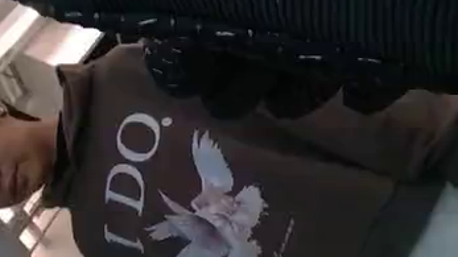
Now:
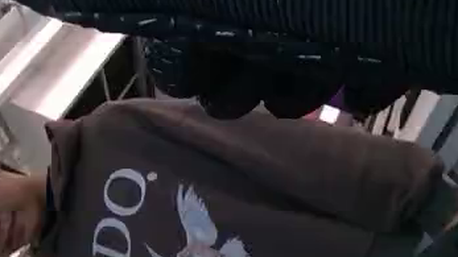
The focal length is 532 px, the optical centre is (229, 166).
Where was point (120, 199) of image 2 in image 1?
[134, 145]
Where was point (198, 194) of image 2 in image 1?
[214, 140]
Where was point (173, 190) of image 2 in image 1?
[188, 136]
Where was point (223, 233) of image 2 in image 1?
[240, 180]
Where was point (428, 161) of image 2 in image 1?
[454, 108]
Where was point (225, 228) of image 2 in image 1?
[241, 175]
